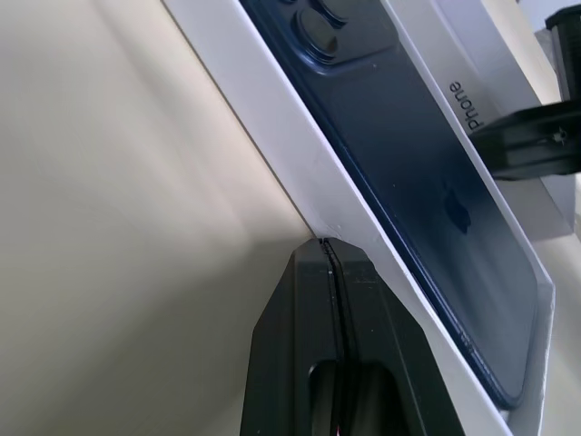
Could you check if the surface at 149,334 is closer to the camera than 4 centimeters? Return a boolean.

False

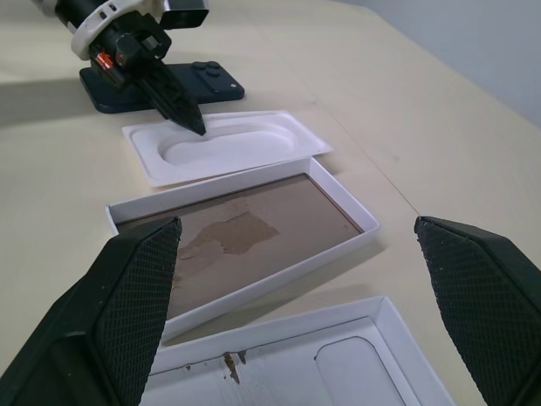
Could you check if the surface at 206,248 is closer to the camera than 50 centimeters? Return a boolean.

True

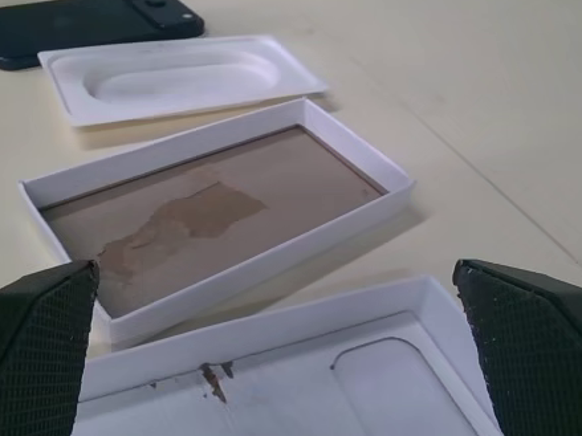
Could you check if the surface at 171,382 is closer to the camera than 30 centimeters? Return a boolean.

True

